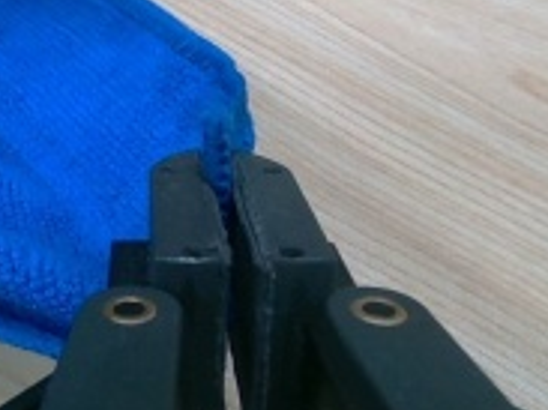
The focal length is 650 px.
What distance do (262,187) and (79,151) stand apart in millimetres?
67

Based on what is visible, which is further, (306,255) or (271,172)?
(271,172)

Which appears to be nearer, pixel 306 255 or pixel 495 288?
pixel 306 255

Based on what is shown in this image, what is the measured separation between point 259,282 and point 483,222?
0.099 m

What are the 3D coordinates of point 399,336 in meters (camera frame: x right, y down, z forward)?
(0.012, 0.013, 0.069)

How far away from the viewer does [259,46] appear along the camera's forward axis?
0.611 ft

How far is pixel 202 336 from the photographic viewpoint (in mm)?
77

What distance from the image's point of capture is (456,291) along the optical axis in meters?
0.154

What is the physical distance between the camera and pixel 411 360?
65 mm

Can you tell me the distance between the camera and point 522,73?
0.188 meters

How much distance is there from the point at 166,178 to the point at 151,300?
2.9 cm

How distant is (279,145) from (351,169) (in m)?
0.019

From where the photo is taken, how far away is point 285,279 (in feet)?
0.250

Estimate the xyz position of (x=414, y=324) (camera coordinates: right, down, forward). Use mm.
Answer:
(14, 12, 71)

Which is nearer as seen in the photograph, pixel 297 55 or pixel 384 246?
pixel 384 246

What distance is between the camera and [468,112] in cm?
17.9

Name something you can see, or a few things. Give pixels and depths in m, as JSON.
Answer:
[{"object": "blue hem", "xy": [220, 154], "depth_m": 0.110}]

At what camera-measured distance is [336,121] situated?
6.88 inches
